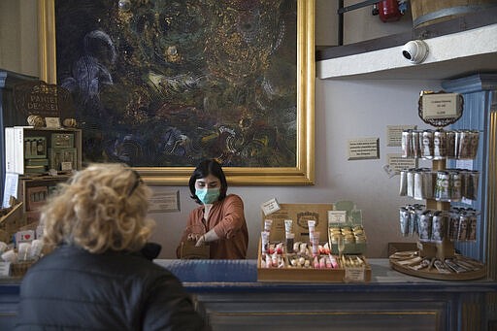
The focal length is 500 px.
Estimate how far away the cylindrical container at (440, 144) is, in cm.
254.7
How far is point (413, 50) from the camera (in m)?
3.17
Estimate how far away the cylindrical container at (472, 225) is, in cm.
255.3
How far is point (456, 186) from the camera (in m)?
2.53
